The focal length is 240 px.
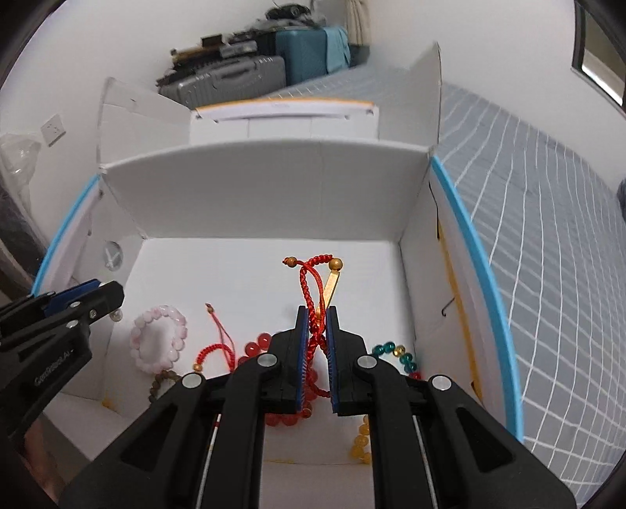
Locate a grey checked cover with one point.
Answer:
[548, 196]

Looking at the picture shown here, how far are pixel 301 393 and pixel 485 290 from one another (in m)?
0.103

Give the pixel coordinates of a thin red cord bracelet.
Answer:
[216,346]

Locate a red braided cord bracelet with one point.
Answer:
(311, 282)

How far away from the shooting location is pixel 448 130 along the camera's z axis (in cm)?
53.4

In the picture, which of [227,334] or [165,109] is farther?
[165,109]

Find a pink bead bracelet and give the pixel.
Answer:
(159, 341)

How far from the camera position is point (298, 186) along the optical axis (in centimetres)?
20.4

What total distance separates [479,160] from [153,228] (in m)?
0.646

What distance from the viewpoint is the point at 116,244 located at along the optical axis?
0.205m

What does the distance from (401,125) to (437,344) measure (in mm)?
238

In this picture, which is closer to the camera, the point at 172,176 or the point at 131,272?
the point at 172,176

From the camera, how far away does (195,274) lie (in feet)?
0.762

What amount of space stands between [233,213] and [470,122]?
2.615 ft

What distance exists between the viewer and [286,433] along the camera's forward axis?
0.490ft

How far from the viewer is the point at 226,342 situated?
0.192 meters

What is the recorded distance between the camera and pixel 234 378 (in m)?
0.064

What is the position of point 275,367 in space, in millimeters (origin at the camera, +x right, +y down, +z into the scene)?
(-14, 37, 72)

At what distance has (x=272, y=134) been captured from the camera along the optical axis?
0.367 m

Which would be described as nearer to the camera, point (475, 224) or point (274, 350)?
point (274, 350)

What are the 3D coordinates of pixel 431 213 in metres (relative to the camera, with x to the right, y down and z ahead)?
(0.089, -0.033, 0.175)
